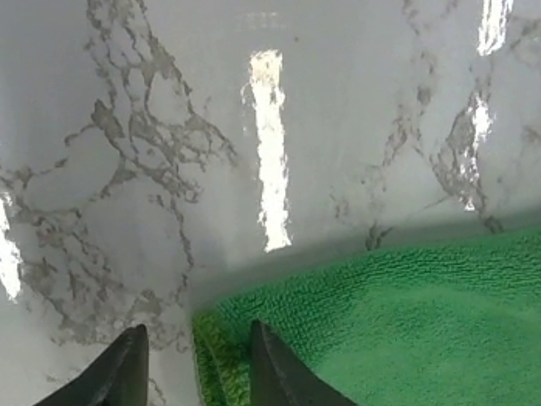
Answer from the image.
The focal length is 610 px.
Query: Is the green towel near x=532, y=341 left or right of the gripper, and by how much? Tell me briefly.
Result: For the green towel near x=532, y=341: 10.1 cm right.
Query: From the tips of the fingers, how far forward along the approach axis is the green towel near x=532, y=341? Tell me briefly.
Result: About 1.6 cm, forward only.
